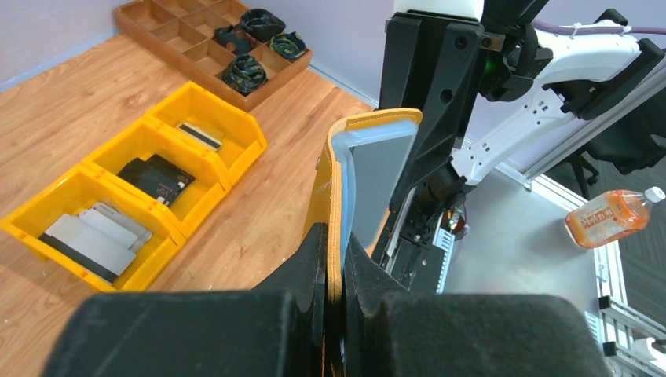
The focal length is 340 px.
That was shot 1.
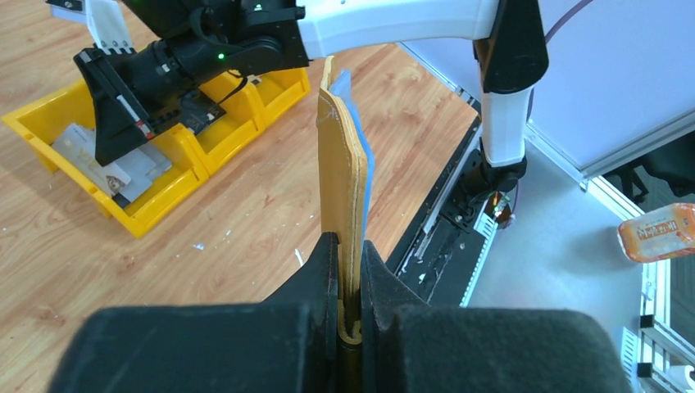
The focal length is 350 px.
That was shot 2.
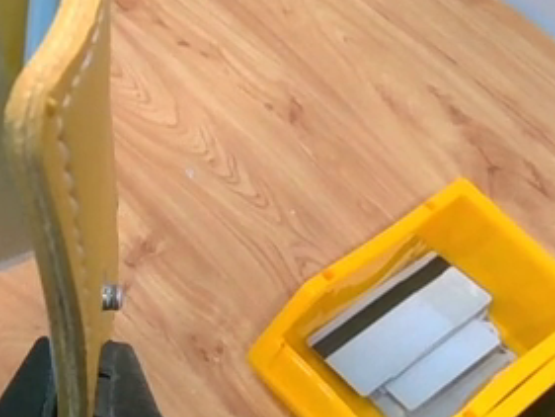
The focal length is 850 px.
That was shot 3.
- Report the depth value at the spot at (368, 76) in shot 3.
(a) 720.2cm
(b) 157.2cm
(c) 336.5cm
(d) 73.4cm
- (d) 73.4cm
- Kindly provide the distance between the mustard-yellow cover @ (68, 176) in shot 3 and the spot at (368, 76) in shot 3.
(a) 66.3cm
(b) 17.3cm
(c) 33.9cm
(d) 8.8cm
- (a) 66.3cm
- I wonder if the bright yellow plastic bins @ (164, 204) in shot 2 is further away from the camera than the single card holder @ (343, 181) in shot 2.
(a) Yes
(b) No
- (a) Yes
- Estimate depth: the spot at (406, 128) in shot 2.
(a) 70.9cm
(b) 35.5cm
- (a) 70.9cm
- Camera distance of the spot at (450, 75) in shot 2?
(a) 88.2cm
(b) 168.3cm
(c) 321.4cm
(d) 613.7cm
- (a) 88.2cm
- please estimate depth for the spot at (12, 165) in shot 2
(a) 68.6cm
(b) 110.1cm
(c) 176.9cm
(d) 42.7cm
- (d) 42.7cm
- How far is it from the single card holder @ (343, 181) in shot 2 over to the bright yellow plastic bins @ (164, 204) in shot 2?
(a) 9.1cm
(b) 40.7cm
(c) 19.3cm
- (b) 40.7cm
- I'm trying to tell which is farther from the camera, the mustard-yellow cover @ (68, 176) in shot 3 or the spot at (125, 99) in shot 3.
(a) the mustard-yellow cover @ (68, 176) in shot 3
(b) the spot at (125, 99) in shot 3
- (b) the spot at (125, 99) in shot 3
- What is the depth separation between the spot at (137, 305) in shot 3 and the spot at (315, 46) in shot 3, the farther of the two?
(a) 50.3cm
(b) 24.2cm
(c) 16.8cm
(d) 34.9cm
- (c) 16.8cm
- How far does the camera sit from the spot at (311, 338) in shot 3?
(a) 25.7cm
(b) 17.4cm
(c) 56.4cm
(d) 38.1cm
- (c) 56.4cm
